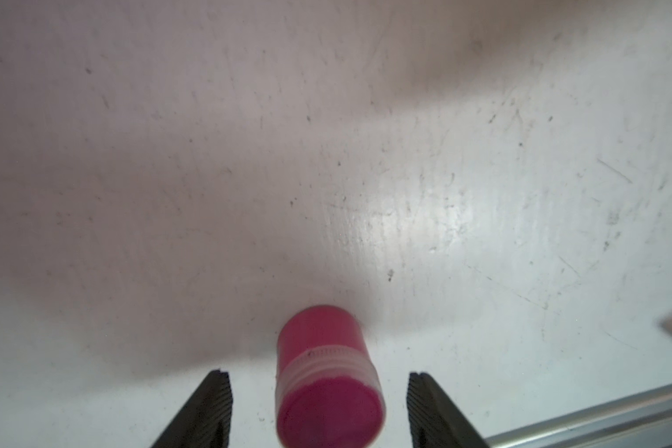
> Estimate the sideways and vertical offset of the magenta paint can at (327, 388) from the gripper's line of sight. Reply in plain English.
Approximately 0.0 inches to the left and 0.4 inches up.
